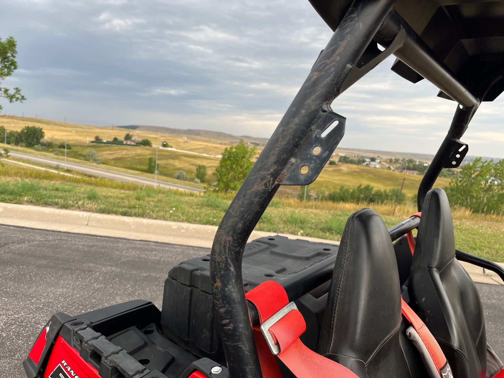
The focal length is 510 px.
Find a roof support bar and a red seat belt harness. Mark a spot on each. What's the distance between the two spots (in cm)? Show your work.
Roof support bar: pixel (424, 60), depth ≈ 177.4 cm
Red seat belt harness: pixel (410, 236), depth ≈ 201.7 cm
Difference across the image ≈ 63.5 cm
Depth difference = 201.7 - 177.4 = 24.3 cm
Distance = √(difference across the image² + depth difference²) = √(63.5² + 24.3²) = 68.0 cm
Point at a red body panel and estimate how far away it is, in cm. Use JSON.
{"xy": [38, 346], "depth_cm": 187.5}
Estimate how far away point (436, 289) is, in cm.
186.8
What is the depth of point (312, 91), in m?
1.681
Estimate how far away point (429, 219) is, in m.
1.922
